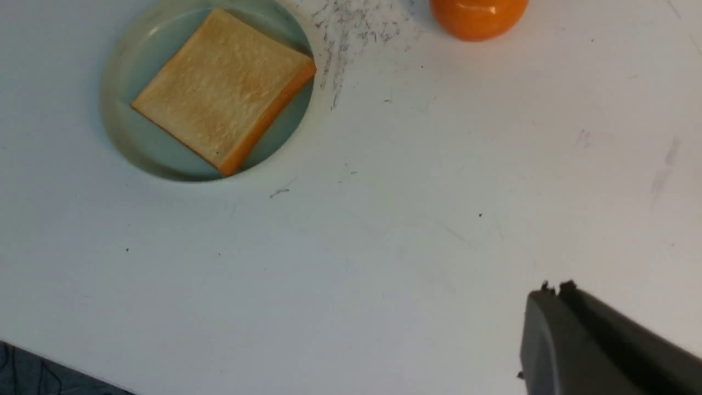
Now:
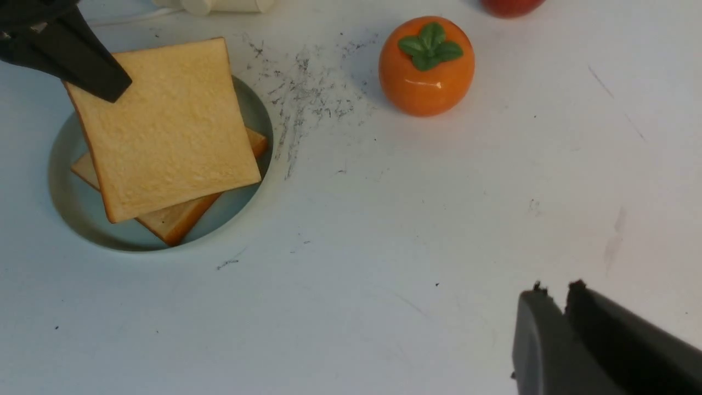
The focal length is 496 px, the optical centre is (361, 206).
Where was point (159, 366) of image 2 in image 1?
[222, 287]
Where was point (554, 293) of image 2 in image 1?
[598, 226]
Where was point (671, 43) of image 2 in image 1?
out of view
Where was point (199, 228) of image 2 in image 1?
[251, 158]
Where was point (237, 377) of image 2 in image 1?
[293, 299]
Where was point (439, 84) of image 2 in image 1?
[492, 9]
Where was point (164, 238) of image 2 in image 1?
[219, 168]
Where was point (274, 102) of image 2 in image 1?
[318, 25]
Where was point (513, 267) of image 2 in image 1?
[558, 201]
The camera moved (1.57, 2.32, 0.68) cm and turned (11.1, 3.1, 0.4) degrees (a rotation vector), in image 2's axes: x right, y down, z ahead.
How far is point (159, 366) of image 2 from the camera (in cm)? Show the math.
Match in image 1: (222, 287)
Lens distortion: small
With the camera's turn undone = (222, 287) rotated by (-11.1, -3.1, -0.4) degrees = (185, 394)
Shift in y = 394 - 366 = 28 px
Pixels from centre = 394 - 206 = 188 px
Depth = (focal length * move down - pixels from centre * move ahead) / shift = (496 * 2.32 - 188 * 0.68) / 28 = (1150.72 - 127.84) / 28 = 1022.88 / 28 = 36.5 cm
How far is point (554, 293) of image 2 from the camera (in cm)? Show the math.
Match in image 1: (598, 226)
Lens distortion: small
With the camera's turn undone = (598, 226) rotated by (-11.1, -3.1, -0.4) degrees = (572, 321)
Shift in y = 321 - 293 = 28 px
Pixels from centre = 321 - 206 = 115 px
Depth = (focal length * move down - pixels from centre * move ahead) / shift = (496 * 2.32 - 115 * 0.68) / 28 = (1150.72 - 78.2) / 28 = 1072.52 / 28 = 38.3 cm
